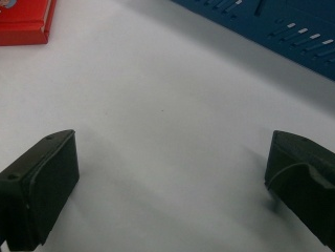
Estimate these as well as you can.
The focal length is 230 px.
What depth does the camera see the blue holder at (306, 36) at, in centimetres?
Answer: 12.3 cm
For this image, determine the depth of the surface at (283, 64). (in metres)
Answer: 0.136 m
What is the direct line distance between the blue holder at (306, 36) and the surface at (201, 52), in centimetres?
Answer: 5.4 cm
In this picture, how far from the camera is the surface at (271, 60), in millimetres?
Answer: 137 mm
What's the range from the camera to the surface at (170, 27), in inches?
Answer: 5.8 in
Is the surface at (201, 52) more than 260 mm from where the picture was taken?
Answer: No
